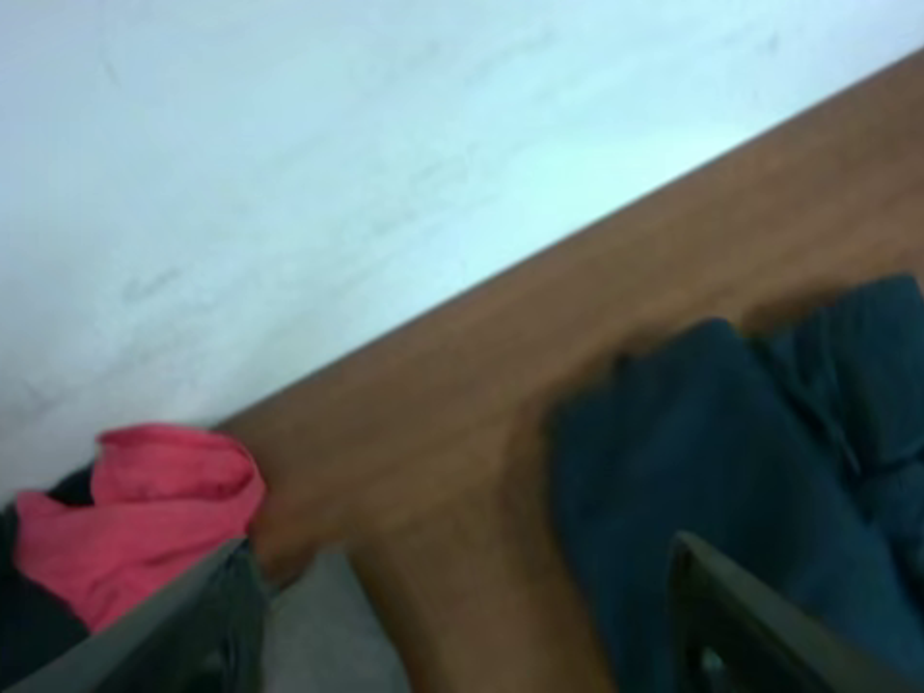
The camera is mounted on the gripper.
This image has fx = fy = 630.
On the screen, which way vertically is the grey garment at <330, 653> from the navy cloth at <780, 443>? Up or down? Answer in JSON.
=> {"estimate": "down"}
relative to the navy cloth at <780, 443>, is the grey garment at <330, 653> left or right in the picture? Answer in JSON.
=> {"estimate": "left"}
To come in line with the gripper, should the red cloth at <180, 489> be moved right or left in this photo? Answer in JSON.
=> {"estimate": "right"}
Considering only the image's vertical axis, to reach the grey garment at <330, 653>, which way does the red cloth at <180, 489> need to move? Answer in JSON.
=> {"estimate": "down"}
